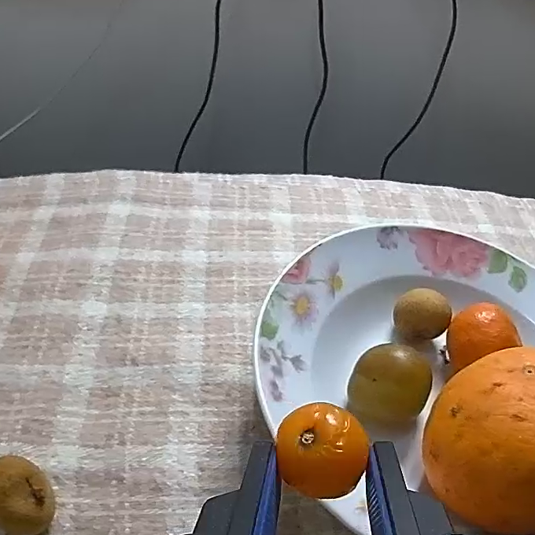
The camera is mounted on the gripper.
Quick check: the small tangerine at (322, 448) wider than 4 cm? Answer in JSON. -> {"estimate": false}
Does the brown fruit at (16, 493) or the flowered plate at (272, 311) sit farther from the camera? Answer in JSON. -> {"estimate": "flowered plate"}
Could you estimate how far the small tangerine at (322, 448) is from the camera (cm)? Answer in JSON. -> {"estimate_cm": 10.9}
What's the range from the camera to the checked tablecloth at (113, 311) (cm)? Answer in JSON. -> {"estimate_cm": 21.4}
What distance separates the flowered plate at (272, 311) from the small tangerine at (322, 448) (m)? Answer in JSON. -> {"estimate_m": 0.090}
